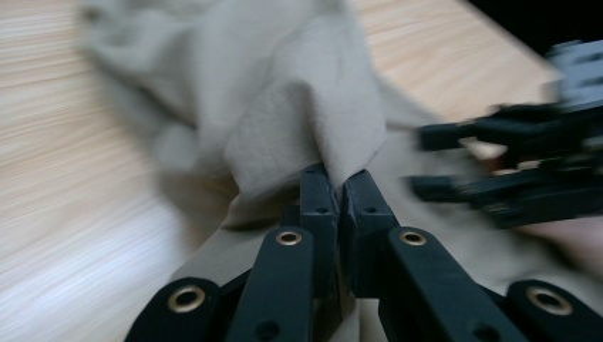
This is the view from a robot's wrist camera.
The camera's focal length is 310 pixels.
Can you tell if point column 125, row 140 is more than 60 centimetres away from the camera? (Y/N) N.
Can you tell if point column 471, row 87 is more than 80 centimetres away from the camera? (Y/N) N.
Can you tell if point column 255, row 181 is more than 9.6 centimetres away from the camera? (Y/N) Y.
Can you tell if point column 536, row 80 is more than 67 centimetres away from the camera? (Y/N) N.
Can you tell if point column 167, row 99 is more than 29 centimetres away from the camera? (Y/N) N.
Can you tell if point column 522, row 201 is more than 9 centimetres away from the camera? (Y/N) Y.
